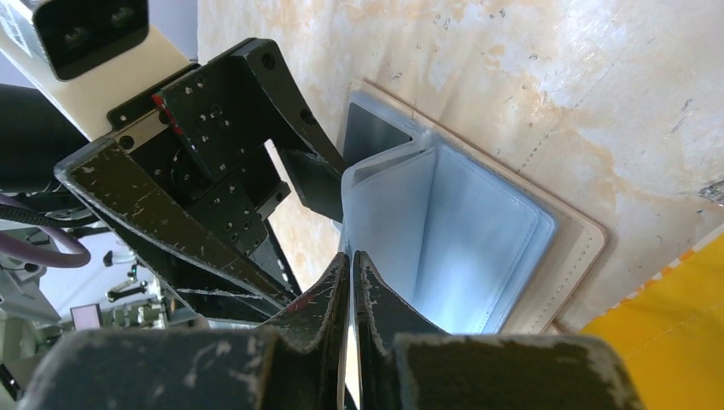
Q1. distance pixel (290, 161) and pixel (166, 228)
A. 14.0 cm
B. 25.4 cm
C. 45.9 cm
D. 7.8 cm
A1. D

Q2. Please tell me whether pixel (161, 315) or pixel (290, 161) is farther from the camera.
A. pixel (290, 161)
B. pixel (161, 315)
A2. B

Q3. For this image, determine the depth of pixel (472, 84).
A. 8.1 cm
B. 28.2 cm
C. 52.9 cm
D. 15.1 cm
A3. D

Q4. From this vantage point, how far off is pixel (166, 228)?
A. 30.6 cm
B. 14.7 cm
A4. B

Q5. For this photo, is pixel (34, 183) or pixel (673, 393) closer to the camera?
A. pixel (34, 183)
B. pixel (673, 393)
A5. B

